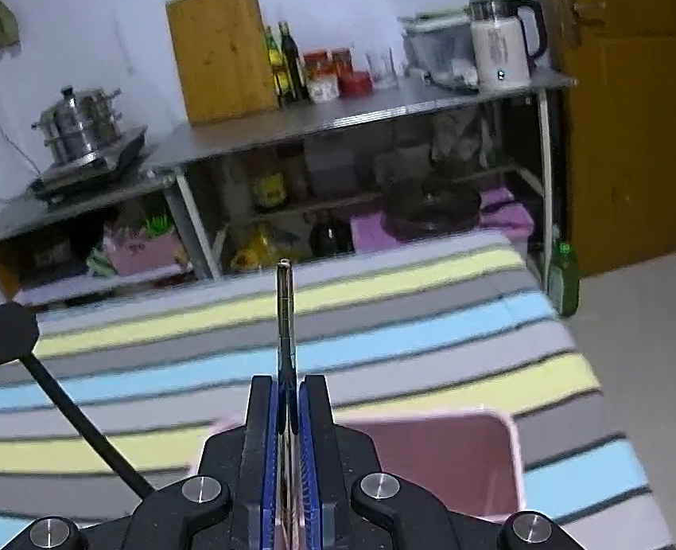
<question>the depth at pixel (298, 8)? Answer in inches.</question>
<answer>54.7 inches</answer>
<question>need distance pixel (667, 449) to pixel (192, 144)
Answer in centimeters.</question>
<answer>149.8 centimeters</answer>
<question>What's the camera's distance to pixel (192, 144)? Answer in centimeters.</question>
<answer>129.0 centimeters</answer>
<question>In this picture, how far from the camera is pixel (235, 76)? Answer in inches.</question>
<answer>56.2 inches</answer>
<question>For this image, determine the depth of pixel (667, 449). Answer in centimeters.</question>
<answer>95.0 centimeters</answer>
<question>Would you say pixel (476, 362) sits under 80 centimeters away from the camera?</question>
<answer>Yes</answer>
